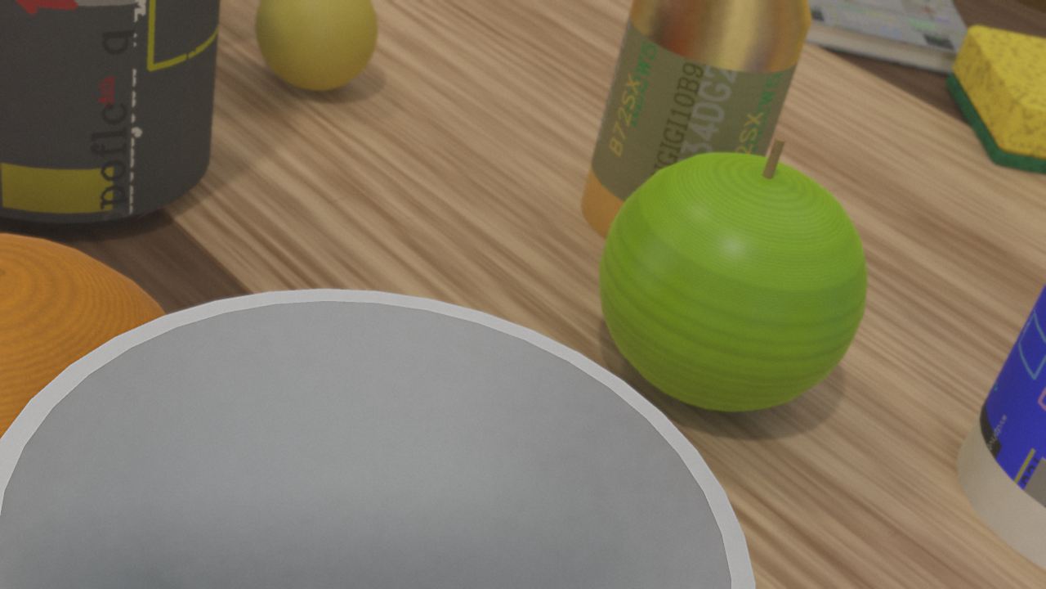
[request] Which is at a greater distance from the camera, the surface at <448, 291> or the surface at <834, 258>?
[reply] surface at <448, 291>
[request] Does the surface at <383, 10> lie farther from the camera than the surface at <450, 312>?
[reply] yes
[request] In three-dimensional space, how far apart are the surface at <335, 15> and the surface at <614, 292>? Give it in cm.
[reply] 15
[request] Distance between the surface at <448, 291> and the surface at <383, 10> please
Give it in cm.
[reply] 19
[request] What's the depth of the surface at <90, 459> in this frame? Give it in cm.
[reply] 17
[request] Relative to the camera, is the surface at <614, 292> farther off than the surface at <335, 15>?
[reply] no
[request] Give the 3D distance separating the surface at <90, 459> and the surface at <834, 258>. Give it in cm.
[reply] 18
